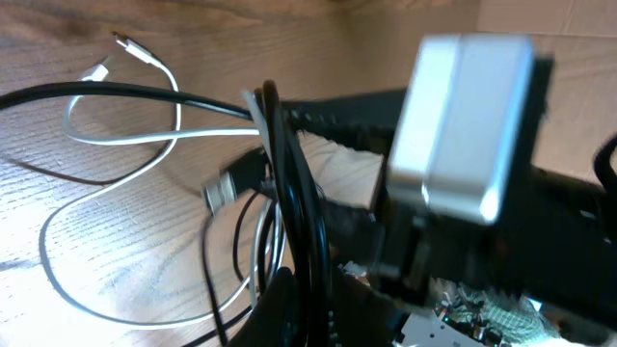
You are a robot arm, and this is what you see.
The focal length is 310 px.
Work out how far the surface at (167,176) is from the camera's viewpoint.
10.6 in

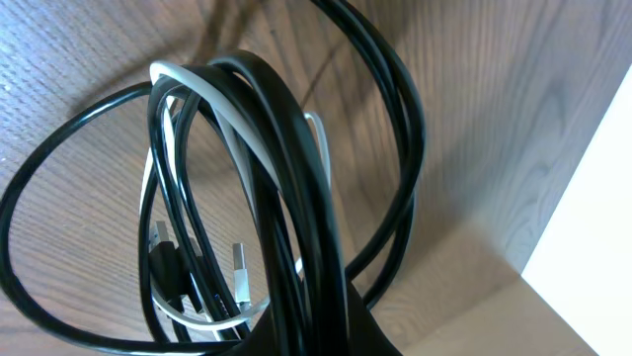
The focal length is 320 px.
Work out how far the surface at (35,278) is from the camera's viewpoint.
7.3 in

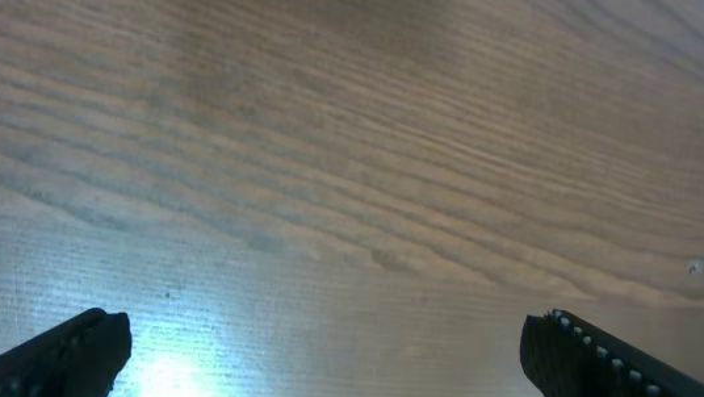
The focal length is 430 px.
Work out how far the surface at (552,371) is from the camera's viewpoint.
3.7 in

